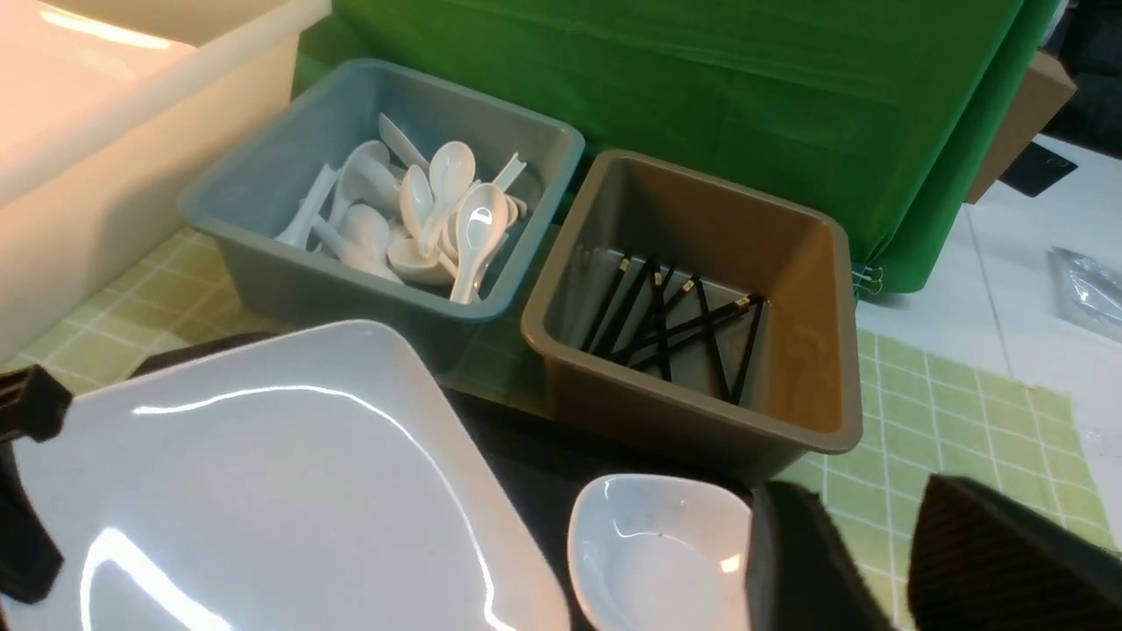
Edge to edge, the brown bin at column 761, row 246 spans 23 centimeters.
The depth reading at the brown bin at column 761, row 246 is 71 centimeters.
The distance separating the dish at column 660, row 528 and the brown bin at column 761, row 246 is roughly 31 centimeters.
